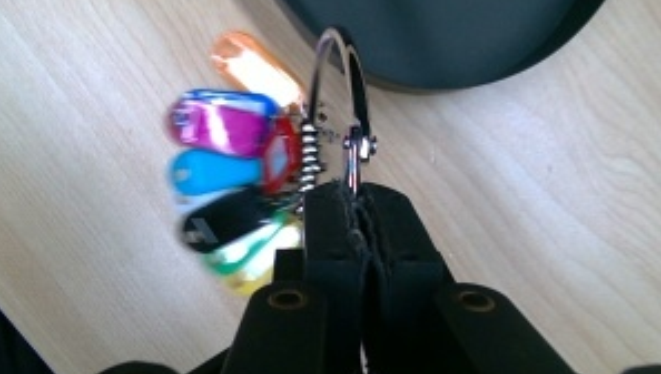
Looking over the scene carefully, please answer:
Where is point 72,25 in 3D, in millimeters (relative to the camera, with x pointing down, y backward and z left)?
(-73, -217, 117)

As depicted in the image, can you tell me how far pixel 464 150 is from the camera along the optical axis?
23.5cm

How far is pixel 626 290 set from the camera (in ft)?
0.816

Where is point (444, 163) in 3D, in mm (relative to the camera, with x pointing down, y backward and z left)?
(-11, -235, -54)

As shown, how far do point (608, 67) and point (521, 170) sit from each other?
6.2 centimetres

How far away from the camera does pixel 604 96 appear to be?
0.237 m

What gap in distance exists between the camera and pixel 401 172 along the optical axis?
0.234m

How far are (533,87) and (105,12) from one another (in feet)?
0.658

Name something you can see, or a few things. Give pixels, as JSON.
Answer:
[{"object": "silver metal key ring", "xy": [339, 94]}]

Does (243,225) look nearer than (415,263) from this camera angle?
No

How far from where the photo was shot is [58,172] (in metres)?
0.223

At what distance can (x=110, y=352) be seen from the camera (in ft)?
0.763

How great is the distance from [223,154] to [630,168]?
197mm

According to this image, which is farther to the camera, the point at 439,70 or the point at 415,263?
the point at 439,70

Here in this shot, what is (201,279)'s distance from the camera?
232 mm

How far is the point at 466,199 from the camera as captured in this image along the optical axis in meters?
0.238

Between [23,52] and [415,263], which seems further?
[23,52]

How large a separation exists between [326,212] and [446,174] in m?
0.144
